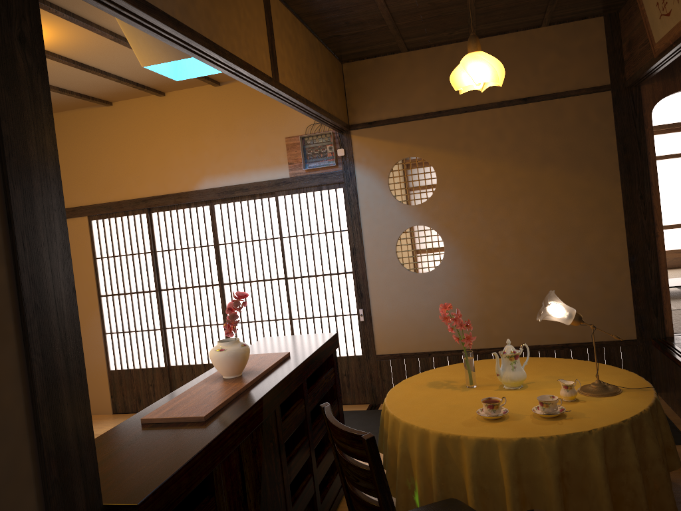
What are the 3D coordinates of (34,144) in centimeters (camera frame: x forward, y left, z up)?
(146, 76, 23)

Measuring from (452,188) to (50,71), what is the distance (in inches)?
132

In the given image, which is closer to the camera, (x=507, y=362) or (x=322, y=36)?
(x=507, y=362)

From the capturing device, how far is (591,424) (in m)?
2.45

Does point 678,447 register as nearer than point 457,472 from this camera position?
No

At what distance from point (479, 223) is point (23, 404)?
4129mm

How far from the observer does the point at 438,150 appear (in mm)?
5032

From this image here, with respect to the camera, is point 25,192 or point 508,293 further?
point 508,293

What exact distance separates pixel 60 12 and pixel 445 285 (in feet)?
11.4

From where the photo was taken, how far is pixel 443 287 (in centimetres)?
509

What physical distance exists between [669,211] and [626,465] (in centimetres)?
1144

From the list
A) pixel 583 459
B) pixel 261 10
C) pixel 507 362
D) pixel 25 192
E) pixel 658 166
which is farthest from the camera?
pixel 658 166

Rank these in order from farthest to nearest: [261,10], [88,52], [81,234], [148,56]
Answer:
[81,234] > [88,52] > [148,56] > [261,10]

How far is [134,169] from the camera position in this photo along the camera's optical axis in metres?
5.72

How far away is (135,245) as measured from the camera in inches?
324

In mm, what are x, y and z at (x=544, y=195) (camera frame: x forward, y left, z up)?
(4849, -1682, 355)

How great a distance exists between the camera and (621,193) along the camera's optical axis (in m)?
4.71

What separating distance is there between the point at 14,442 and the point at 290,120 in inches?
169

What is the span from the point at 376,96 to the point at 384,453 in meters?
3.16

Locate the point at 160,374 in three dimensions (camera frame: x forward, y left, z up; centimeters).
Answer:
(579, 177, -133)

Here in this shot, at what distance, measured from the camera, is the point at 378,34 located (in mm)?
4517

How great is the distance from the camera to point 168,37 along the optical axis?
234 cm

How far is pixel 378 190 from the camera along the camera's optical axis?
5.17 metres
